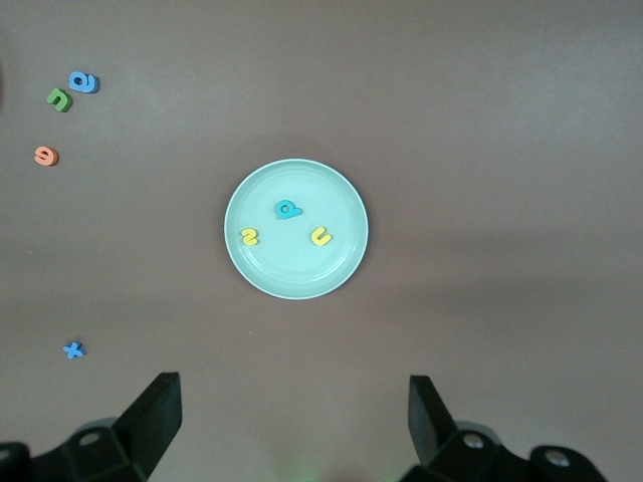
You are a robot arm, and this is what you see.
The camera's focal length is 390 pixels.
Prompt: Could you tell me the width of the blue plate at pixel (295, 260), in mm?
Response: Around 199 millimeters, I'd say.

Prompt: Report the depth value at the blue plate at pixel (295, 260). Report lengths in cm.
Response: It's about 57.0 centimeters away.

